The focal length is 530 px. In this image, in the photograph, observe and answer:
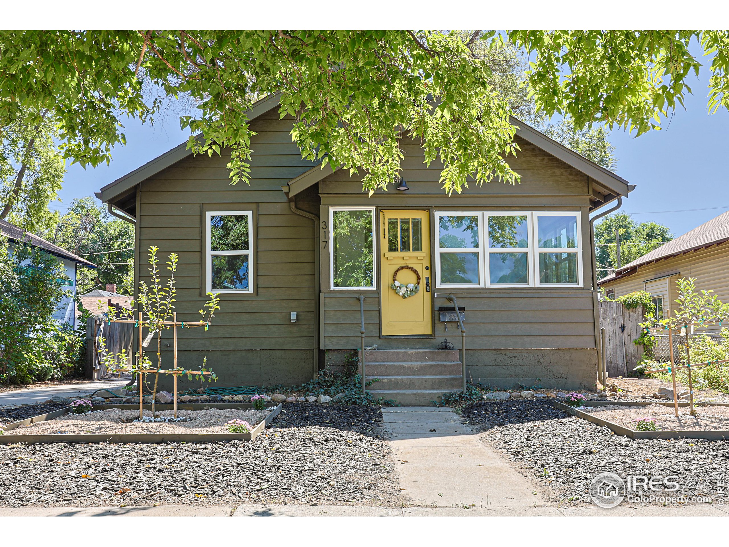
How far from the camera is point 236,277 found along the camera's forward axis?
876cm

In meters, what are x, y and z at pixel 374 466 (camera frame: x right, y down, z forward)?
(0.08, 1.49, 4.06)

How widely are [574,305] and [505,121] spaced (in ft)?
12.7

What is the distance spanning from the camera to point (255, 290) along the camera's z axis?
8.66 m

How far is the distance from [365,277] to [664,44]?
5.40 metres

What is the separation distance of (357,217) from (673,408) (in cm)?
498

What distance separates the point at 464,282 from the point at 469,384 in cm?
160

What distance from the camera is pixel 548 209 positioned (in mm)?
8406

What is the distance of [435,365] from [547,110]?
4195mm

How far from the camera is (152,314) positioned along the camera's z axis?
5.43 m

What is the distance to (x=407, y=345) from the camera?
8211mm

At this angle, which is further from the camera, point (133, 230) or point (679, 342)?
point (133, 230)

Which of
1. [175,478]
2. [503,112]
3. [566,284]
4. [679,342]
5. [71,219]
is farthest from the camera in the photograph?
[71,219]

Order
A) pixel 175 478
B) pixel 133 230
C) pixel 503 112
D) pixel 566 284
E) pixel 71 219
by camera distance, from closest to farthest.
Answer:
pixel 175 478 → pixel 503 112 → pixel 566 284 → pixel 71 219 → pixel 133 230

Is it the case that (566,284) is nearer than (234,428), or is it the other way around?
(234,428)

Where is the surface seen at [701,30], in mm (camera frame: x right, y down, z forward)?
(2411, -1742, 3770)

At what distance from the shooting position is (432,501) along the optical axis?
3215mm

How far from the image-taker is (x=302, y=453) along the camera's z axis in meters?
4.27

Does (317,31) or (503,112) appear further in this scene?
(503,112)

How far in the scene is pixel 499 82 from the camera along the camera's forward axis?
1528cm

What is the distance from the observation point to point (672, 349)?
555 cm

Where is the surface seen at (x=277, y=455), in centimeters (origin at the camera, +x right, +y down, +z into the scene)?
(-69, 145, 419)

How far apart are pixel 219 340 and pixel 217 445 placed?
4.27 m
